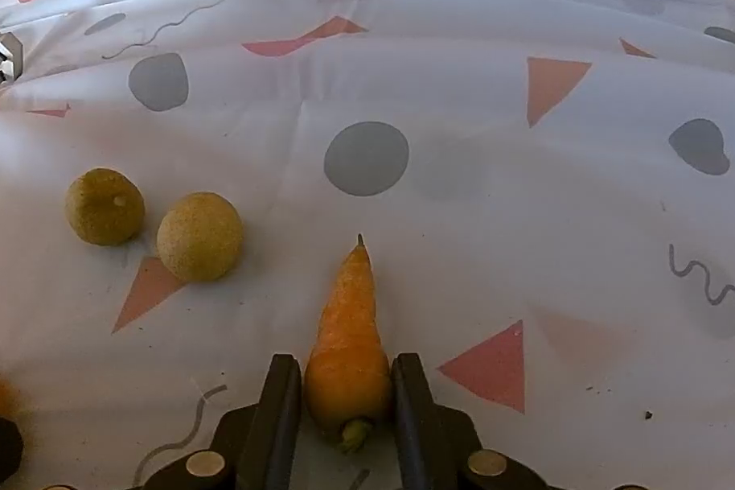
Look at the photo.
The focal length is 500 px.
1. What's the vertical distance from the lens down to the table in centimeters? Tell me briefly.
The camera is at 12.0 cm.
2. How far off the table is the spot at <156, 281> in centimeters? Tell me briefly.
It's 0.0 cm up.
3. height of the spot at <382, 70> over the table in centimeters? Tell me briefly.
Its height is 1.5 cm.
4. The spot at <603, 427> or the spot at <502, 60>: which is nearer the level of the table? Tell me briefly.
It's the spot at <603, 427>.
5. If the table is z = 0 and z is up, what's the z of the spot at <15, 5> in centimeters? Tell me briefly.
It's 1.6 cm up.
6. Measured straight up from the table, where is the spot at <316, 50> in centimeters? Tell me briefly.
Its height is 2.2 cm.
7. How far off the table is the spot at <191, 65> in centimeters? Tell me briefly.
It's 1.7 cm up.
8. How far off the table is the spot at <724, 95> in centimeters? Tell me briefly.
Its height is 2.0 cm.
